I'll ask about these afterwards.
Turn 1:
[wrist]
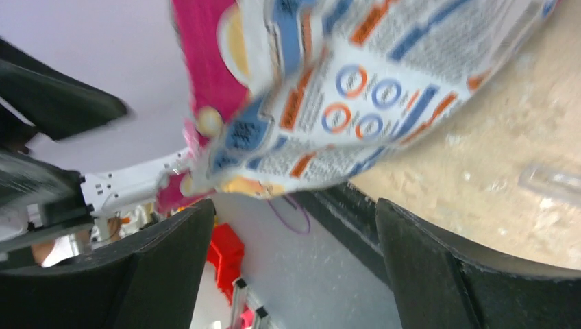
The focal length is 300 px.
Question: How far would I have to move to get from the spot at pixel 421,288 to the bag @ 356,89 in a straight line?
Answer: 16.6 cm

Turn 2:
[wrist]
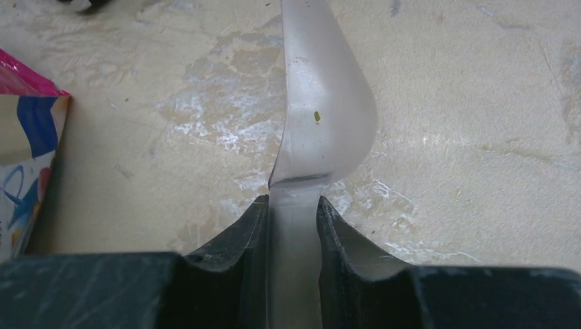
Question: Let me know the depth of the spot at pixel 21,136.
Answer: 13.8 cm

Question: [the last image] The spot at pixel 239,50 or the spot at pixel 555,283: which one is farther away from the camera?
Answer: The spot at pixel 239,50

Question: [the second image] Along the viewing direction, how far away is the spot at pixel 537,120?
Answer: 15.6 cm

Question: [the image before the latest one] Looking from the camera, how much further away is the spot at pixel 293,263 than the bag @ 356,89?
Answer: 43.3 cm

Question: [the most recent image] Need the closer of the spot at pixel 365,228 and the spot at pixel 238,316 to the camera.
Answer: The spot at pixel 238,316

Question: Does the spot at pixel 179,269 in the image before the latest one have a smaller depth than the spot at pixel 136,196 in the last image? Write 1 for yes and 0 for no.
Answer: 1

